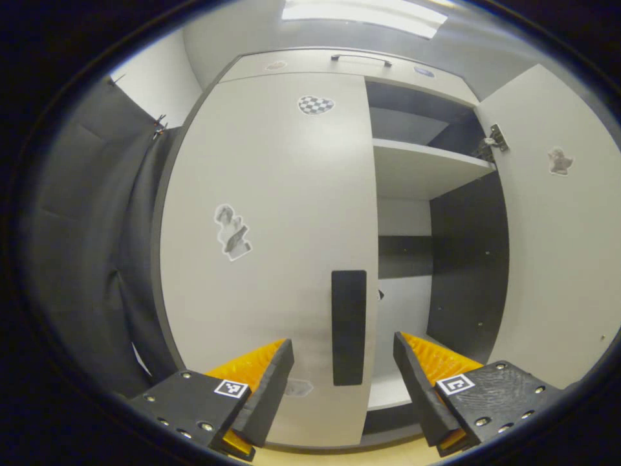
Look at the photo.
From the lens, the cabinet seen at (x=215, y=285) is about 21 centimeters away.
The image puts the shelf seen at (x=425, y=167) at a depth of 31 centimeters.
The point at (x=463, y=237) appears at a camera distance of 36 centimeters.
Between the point at (x=418, y=249) and the point at (x=452, y=208), the greater distance from the camera belongs to the point at (x=418, y=249).
The Euclidean distance from the cabinet seen at (x=215, y=285) to the shelf seen at (x=425, y=167) measures 38 centimeters.
The point at (x=214, y=100) is at a depth of 24 centimeters.
Along the camera's viewing axis, the point at (x=209, y=342) is 20 centimeters out.
